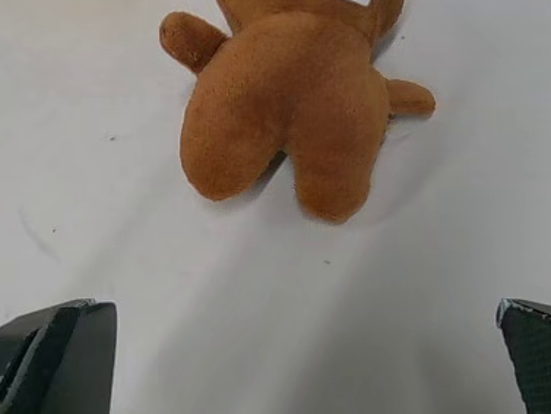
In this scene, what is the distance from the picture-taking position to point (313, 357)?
16.4 centimetres

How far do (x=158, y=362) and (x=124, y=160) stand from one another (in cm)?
7.4

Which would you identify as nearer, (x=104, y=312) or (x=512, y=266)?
(x=104, y=312)

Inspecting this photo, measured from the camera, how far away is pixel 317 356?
0.539 feet

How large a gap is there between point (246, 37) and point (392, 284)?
88mm

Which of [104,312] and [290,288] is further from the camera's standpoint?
[290,288]

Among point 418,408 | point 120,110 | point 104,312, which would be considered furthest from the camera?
point 120,110

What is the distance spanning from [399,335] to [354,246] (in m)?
0.03

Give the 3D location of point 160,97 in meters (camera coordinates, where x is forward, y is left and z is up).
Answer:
(0.215, 0.043, 0.040)

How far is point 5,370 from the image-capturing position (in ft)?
0.21

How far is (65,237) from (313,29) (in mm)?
103

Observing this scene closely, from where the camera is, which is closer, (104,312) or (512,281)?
(104,312)

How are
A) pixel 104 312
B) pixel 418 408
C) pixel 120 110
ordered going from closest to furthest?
pixel 104 312 < pixel 418 408 < pixel 120 110

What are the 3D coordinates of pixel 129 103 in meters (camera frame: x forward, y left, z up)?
(0.214, 0.054, 0.038)

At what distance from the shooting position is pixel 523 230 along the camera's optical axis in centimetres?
18.3

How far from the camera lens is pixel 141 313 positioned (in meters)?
0.17

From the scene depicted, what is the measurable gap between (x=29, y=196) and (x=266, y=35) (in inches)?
3.78

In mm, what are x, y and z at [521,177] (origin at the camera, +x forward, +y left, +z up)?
(193, -80, 9)

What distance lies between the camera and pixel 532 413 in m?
0.09

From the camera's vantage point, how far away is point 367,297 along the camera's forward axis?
17.3 centimetres

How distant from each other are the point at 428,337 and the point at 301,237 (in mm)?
49

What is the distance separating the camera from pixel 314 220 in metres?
0.19

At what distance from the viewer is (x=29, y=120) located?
0.21 m
